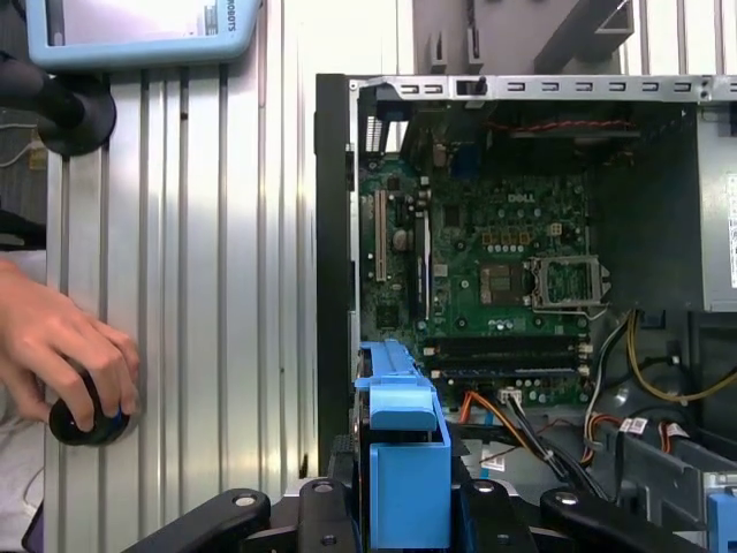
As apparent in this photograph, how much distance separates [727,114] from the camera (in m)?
0.31

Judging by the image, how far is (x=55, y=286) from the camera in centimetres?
45.4

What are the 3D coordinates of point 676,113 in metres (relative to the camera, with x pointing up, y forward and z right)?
(0.117, 0.313, 0.215)

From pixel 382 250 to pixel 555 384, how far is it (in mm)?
209

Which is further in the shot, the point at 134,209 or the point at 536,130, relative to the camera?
the point at 134,209

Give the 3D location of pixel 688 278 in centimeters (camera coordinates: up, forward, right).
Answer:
(0.2, 31.7, 22.6)

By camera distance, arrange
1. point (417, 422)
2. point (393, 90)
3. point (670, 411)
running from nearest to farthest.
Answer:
point (417, 422) → point (393, 90) → point (670, 411)

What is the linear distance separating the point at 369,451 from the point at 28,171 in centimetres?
153.3

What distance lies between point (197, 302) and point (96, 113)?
216mm

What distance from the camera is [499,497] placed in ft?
0.36

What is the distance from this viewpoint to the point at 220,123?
46.5 centimetres

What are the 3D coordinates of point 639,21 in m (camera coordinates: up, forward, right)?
(0.275, 0.478, 0.290)

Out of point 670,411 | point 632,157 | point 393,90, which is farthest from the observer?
point 670,411

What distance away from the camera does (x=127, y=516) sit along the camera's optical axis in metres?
0.45

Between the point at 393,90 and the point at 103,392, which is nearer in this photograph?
the point at 393,90

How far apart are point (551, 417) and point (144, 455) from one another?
402 mm

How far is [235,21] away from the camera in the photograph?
0.43 m

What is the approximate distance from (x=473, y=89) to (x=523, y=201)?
18.1 cm

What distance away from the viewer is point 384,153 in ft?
1.45

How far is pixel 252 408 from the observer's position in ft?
1.49

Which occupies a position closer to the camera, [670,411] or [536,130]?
[536,130]

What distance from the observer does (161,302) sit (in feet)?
1.50

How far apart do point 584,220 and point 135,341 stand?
46.0 cm
